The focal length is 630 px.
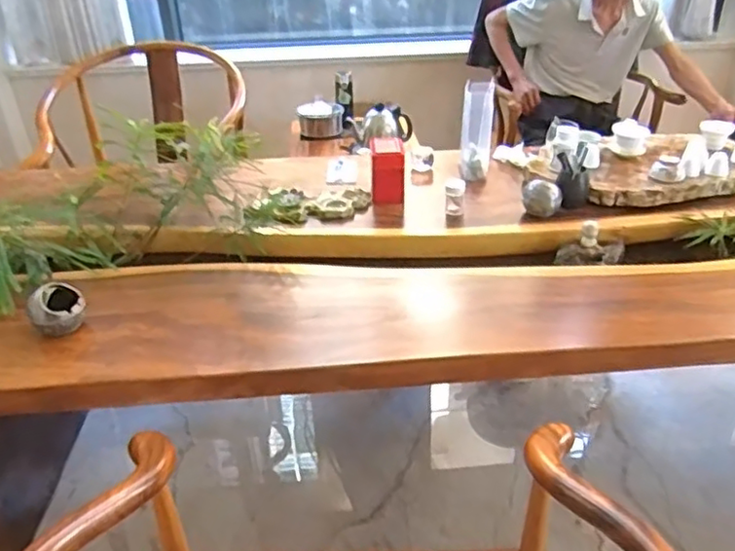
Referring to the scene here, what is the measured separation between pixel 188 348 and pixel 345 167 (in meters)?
0.79

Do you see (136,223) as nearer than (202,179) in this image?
No

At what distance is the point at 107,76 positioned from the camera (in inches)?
94.13

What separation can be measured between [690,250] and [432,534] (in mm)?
887

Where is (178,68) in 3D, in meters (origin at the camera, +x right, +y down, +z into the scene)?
(-0.663, -0.727, 2.223)

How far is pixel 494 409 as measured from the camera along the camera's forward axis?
1.88m

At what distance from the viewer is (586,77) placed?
2.15 meters

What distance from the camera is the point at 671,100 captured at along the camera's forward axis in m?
2.15

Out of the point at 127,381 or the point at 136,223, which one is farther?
the point at 136,223

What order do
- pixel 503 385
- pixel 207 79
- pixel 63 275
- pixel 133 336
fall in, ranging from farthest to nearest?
pixel 207 79
pixel 503 385
pixel 63 275
pixel 133 336

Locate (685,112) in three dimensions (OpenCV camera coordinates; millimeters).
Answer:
(1079, -553, 2108)

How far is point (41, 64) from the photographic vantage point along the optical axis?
246.1cm

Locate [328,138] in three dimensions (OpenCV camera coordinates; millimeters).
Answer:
(-130, -459, 2112)

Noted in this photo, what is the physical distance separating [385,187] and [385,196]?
23 millimetres

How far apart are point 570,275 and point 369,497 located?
776mm

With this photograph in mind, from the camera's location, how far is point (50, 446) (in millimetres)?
1717

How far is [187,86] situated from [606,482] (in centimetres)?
191.2

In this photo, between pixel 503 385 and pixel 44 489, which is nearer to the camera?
pixel 44 489

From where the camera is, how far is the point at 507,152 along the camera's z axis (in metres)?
1.74

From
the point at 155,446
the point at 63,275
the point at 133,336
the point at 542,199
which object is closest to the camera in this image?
the point at 155,446

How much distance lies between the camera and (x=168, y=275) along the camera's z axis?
1.29 metres

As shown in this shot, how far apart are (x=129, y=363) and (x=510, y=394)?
1.23 meters

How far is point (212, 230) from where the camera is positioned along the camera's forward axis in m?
1.36
